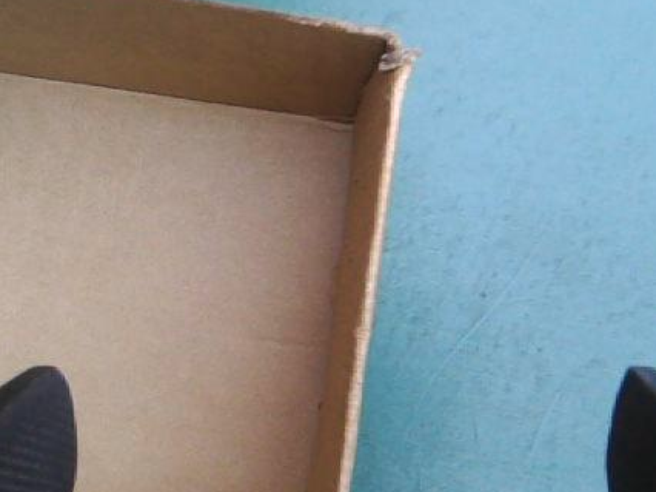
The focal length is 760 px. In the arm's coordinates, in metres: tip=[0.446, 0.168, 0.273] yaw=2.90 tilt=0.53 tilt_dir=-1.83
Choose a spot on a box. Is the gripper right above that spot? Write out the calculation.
Box: pixel (119, 185)
Where the gripper would land: (327, 379)
Offset right in the picture ≈ -0.086 m
Offset up in the picture ≈ 0.075 m
Picture right, in the arm's axes = (cos(yaw), sin(yaw)) = (cos(2.90), sin(2.90)) = (-0.971, 0.239)
Picture up, in the arm's axes = (-sin(yaw), cos(yaw)) = (-0.239, -0.971)
Move = offset right × picture right + offset up × picture up = -0.086 × (-0.971, 0.239) + 0.075 × (-0.239, -0.971) = (0.066, -0.093) m
Target = tip + move = (0.446, 0.168) + (0.066, -0.093) = (0.512, 0.075) m
Length of the move = √(0.066² + (-0.093)²) = 0.114 m
Lined up (within 0.02 m)? 0.114 ≥ 0.02, so no
